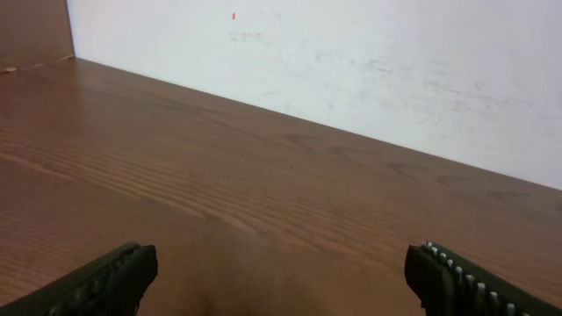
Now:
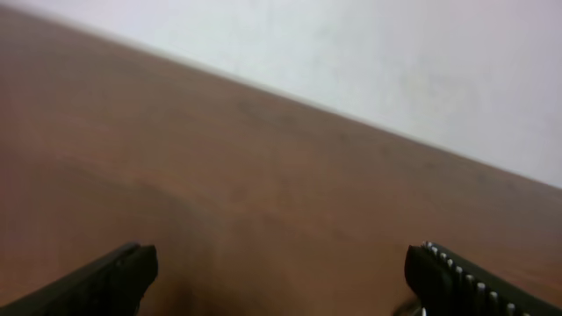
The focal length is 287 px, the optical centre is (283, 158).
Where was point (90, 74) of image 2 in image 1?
[163, 127]
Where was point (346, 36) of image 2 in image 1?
[393, 75]
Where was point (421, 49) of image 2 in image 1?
[475, 81]
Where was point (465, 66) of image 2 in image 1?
[528, 94]
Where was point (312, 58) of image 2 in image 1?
[360, 98]
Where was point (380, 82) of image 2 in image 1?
[433, 117]
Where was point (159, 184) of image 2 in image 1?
[223, 227]
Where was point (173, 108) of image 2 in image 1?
[232, 153]
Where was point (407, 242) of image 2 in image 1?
hidden
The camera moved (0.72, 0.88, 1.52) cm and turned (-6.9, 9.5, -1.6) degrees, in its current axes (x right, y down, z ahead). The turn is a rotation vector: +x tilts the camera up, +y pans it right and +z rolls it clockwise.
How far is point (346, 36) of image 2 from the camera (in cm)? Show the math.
Same point in image 1: (393, 75)
Lens distortion: small
Corrected for the turn = (393, 75) rotated by (6.9, -9.5, 1.6) degrees = (347, 44)
Disparity in y = 44 − 36 = 8 px, too small to triangulate
Estimated depth ≈ 53.6 cm
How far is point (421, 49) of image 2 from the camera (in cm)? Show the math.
Same point in image 1: (475, 81)
Lens distortion: small
Corrected for the turn = (475, 81) rotated by (6.9, -9.5, 1.6) degrees = (420, 56)
Disparity in y = 56 − 49 = 7 px, too small to triangulate
Estimated depth ≈ 54.8 cm
